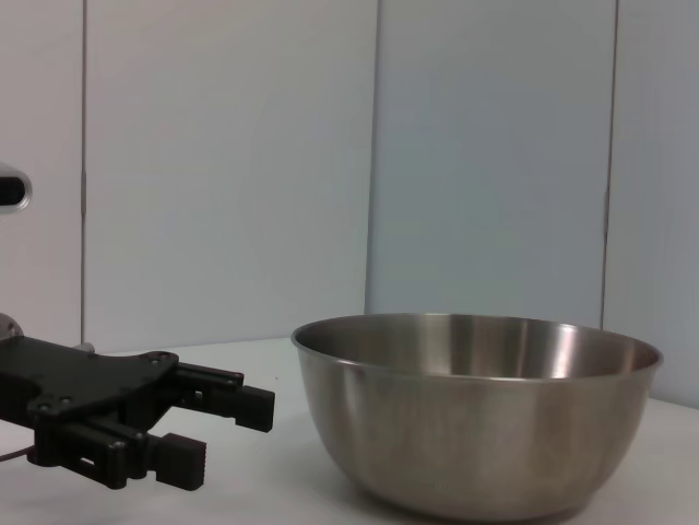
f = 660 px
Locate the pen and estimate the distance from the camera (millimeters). I can't tell, because I don't see any pen.
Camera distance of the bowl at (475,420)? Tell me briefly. Depth: 336 mm.
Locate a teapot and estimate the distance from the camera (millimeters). I can't find the teapot in this picture.
